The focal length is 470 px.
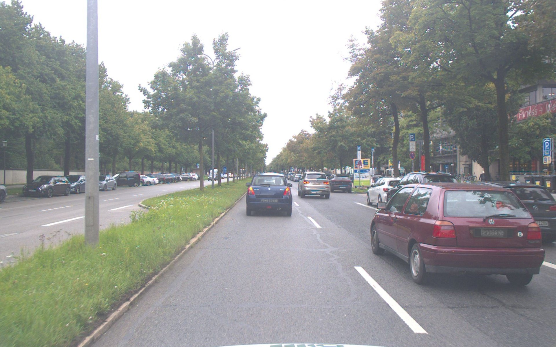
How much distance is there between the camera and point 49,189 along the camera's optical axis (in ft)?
108

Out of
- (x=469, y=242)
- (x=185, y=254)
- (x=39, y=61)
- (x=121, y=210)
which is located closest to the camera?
(x=469, y=242)

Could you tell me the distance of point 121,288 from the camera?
5110 mm

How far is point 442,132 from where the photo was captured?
7568 centimetres

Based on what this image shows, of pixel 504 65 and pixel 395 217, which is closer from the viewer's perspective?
pixel 395 217

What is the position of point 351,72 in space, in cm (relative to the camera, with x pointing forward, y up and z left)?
(2455, 492, -364)

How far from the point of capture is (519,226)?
10793 mm

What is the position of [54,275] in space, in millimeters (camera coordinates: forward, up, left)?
(5105, -1090, 2488)

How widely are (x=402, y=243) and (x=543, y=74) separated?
13117mm

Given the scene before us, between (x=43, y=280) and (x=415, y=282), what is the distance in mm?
4669

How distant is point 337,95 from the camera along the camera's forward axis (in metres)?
32.7

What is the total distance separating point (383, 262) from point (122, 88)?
53.3 m

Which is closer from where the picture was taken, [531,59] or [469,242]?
[469,242]

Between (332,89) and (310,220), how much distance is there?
1986 centimetres

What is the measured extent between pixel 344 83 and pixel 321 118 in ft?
58.9

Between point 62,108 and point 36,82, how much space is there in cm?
466

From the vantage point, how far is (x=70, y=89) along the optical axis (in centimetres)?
3697

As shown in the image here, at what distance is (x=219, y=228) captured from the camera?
1301cm

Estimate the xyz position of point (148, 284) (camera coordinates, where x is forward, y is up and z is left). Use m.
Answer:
(6.05, -1.40, 1.73)

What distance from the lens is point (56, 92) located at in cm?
3628

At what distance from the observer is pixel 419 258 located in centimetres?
660

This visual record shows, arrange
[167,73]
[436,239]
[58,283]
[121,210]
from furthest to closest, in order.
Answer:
1. [167,73]
2. [121,210]
3. [436,239]
4. [58,283]

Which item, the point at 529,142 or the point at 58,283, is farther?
the point at 529,142
